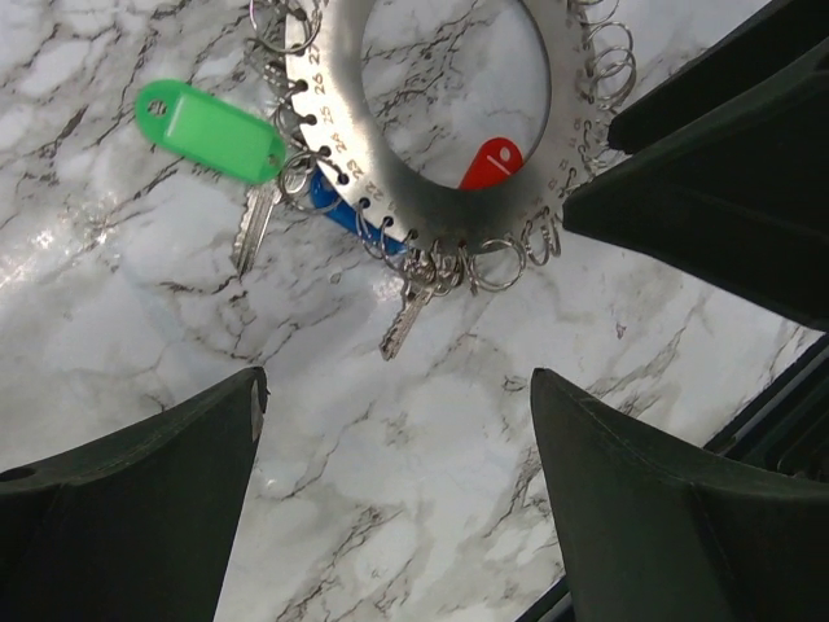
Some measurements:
Using only one horizontal arrow key, which one, left or right, walks a crosshair from the blue key at column 324, row 195 onto the green-tagged key at column 183, row 119? left
Looking from the camera, on which side of the blue key at column 324, row 195 would you fail to find the green-tagged key at column 183, row 119, left or right? right
